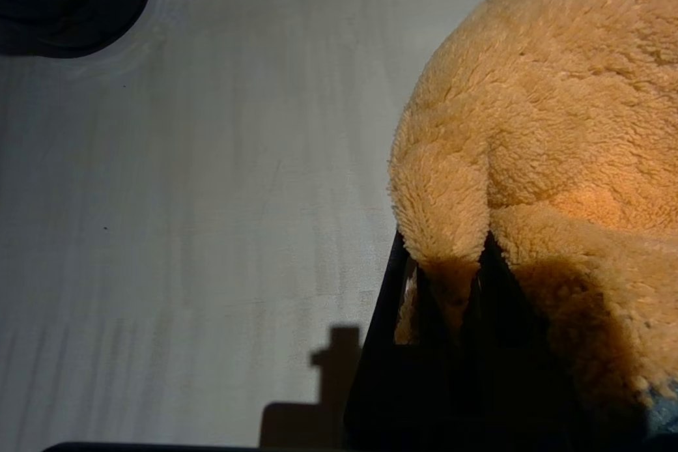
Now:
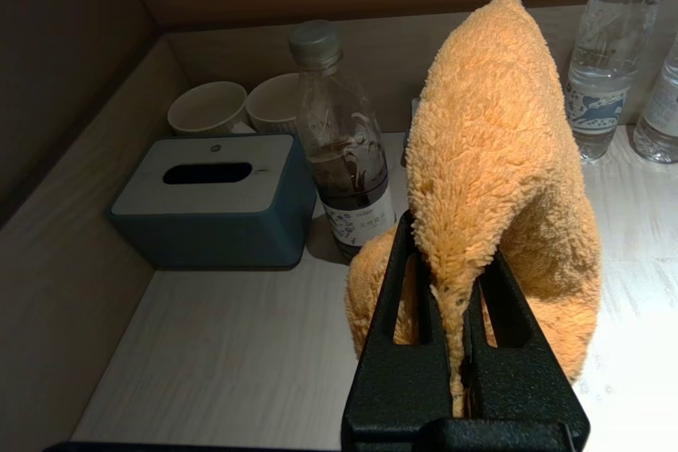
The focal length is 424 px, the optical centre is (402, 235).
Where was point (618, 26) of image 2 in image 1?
out of view
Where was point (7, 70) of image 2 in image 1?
out of view
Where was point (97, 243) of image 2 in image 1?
out of view
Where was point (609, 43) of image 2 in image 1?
out of view
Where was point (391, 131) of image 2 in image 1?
out of view
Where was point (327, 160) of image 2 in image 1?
out of view
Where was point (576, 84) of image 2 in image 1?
out of view
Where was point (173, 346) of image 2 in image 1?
out of view
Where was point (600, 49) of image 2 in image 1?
out of view
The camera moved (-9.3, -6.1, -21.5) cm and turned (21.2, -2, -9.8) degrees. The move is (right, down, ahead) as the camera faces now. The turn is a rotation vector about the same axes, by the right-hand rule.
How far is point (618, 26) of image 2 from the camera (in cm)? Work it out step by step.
Match in image 1: out of view, so can't triangulate
Depth: about 37.1 cm
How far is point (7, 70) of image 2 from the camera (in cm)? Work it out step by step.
Match in image 1: out of view, so can't triangulate
Depth: about 31.5 cm
